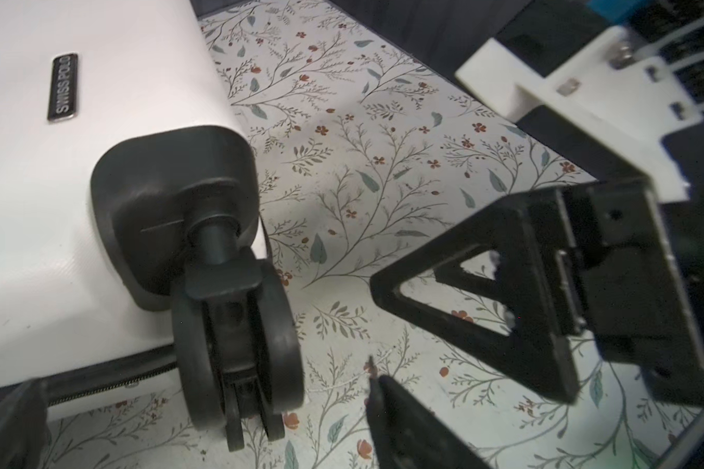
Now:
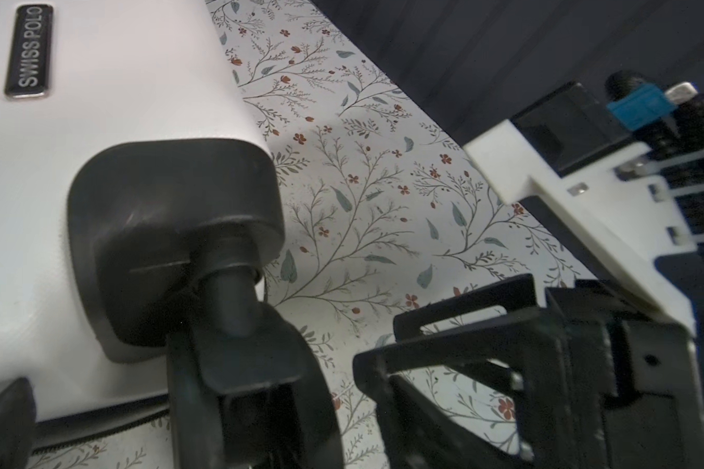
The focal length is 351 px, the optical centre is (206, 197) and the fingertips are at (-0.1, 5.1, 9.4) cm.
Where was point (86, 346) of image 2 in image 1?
[115, 288]
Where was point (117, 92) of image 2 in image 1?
[124, 106]
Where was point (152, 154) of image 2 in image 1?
[147, 144]
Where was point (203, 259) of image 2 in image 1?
[192, 216]
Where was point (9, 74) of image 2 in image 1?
[50, 106]
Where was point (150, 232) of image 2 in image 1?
[150, 199]
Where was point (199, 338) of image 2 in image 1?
[187, 270]
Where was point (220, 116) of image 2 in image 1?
[199, 110]
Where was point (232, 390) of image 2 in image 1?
[205, 296]
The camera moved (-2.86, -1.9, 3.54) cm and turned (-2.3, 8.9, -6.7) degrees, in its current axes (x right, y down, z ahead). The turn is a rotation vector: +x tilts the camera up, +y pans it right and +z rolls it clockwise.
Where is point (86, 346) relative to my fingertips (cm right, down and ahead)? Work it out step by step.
Match in image 1: (115, 288)
Lens distortion: small
With the camera's turn undone = (115, 288) rotated by (2.3, -8.9, 6.7) degrees = (45, 263)
Disparity in y = 263 - 346 = -83 px
Pixels from centre = 263 - 197 = 66 px
Depth = (focal length * move down - pixels from centre * move ahead) / disparity = (351 * (-1.9) - 66 * 3.54) / (-83) = (-666.9 - 233.64) / (-83) = -900.54 / (-83) = 10.8 cm
Right of the camera ≈ -3.8 cm
Down from the camera ≈ 4.3 cm
Offset = (right, down, depth) - fingertips = (-3.8, 4.3, 10.8) - (-0.1, 5.1, 9.4) = (-3.7, -0.8, 1.4) cm
Would the fingertips close on that exact spot? no
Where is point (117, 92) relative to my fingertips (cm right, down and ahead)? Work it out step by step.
Match in image 1: (124, 106)
Lens distortion: small
With the camera's turn undone = (124, 106) rotated by (2.3, -8.9, 6.7) degrees = (76, 73)
Disparity in x = 76 - 117 = -41 px
Pixels from centre = 76 - 206 = -130 px
Depth = (focal length * move right - pixels from centre * move ahead) / disparity = (351 * (-2.86) - (-130) * 3.54) / (-41) = (-1003.86 - (-460.2)) / (-41) = -543.66 / (-41) = 13.3 cm
Right of the camera ≈ -3.3 cm
Down from the camera ≈ -3.7 cm
Offset = (right, down, depth) - fingertips = (-3.3, -3.7, 13.3) - (-0.1, 5.1, 9.4) = (-3.2, -8.8, 3.9) cm
Would the fingertips close on that exact spot? no
